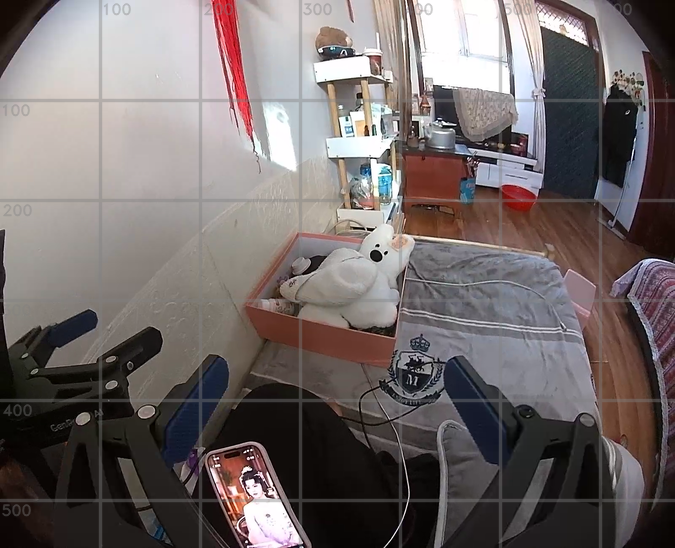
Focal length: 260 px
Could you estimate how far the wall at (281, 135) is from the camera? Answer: roughly 611 millimetres
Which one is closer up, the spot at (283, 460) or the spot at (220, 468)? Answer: the spot at (220, 468)
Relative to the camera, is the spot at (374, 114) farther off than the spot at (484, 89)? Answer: no
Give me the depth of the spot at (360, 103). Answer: roughly 868 millimetres
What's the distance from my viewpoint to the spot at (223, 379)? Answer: roughly 105 millimetres
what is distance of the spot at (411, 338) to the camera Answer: roughly 603 millimetres
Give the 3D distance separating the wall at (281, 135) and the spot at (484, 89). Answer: roughly 2270 millimetres
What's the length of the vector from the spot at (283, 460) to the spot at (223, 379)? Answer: roughly 217 millimetres
